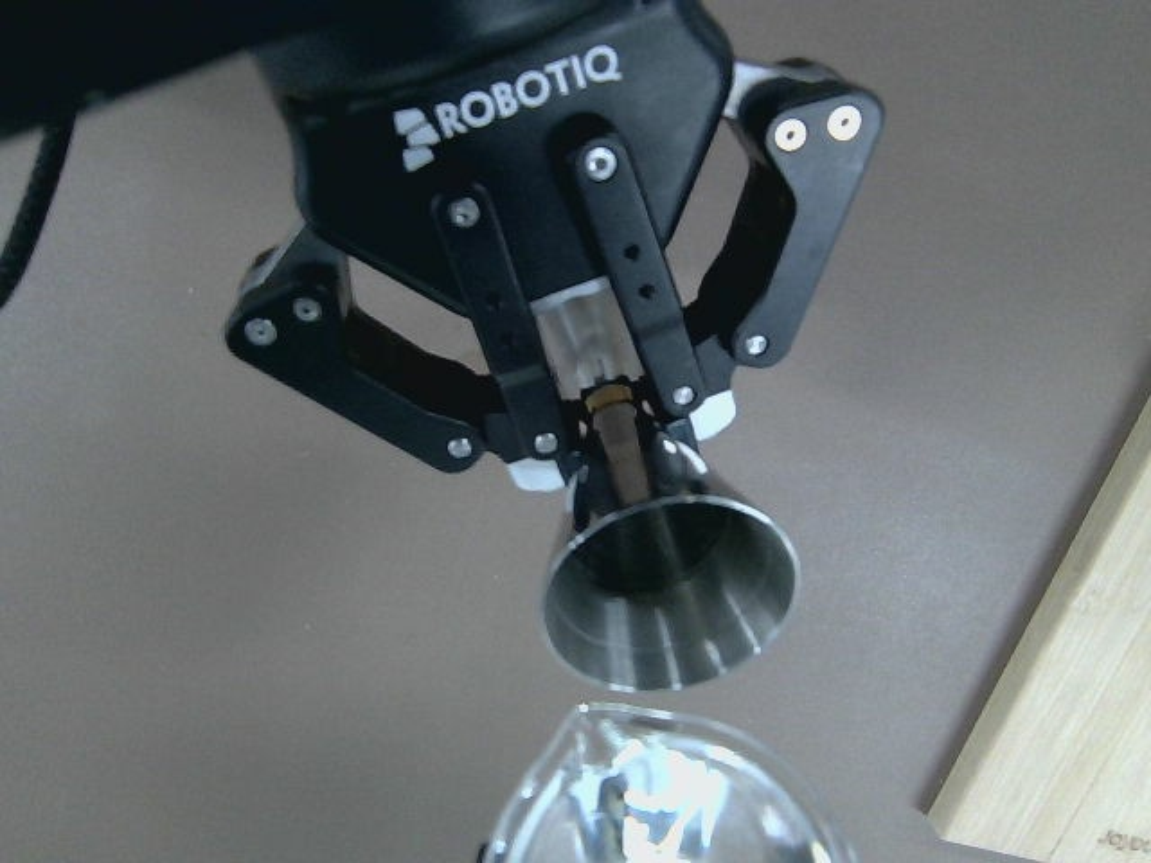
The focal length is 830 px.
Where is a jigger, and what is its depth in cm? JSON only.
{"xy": [669, 594], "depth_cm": 17.3}
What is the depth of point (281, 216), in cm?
32.1
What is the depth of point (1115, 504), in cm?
37.7
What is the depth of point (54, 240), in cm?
31.6
